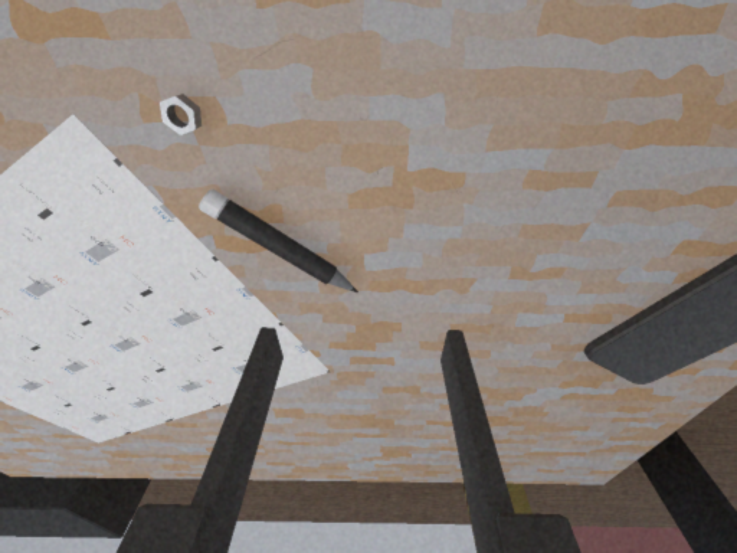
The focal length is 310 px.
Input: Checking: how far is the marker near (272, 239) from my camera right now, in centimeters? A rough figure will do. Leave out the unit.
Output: 16
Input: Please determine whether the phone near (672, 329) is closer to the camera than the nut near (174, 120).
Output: no
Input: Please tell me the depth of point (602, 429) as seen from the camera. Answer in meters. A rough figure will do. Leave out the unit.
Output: 0.30
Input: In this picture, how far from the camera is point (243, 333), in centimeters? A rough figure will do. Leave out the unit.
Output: 22
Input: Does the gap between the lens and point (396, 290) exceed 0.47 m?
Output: no
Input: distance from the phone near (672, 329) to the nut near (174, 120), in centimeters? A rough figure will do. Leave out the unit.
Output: 31
